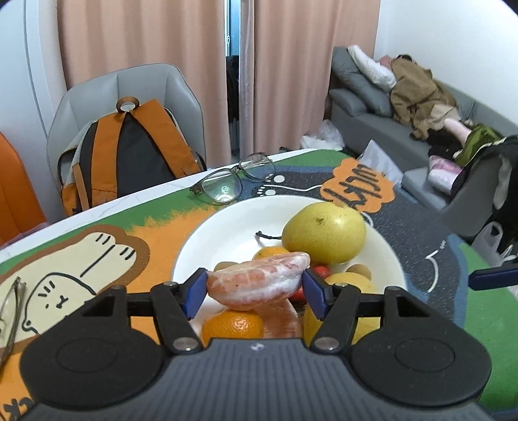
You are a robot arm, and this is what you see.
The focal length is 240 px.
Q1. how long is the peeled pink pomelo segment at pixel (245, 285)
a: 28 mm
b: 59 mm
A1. b: 59 mm

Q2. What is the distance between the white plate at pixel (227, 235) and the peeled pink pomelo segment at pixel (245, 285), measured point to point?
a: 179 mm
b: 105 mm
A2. b: 105 mm

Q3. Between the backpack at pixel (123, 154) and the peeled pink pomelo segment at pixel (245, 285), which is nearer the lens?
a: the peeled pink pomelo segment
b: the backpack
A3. a: the peeled pink pomelo segment

